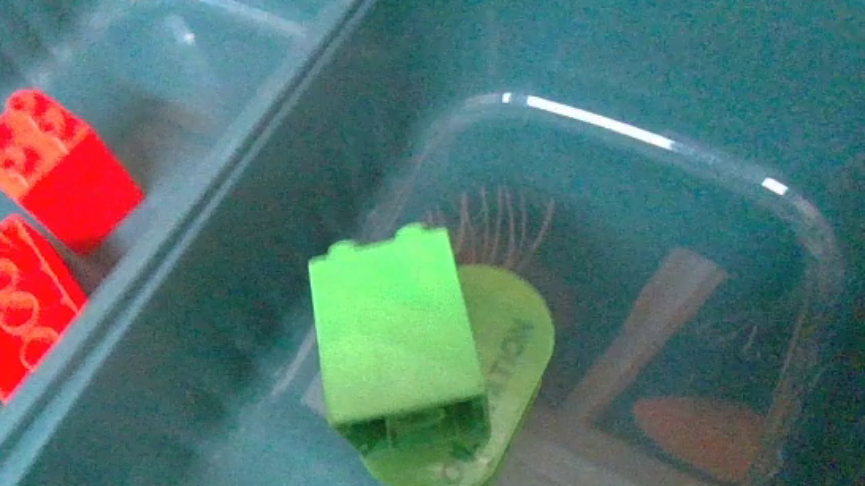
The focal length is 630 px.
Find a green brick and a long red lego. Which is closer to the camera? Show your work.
Green brick: pixel (398, 358), depth ≈ 12.6 cm
Long red lego: pixel (15, 298), depth ≈ 18.8 cm
Comparison: 12.6 < 18.8
Closer to the camera: green brick
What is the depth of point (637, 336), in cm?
18.5
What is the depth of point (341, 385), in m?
0.126
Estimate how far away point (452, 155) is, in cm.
21.6
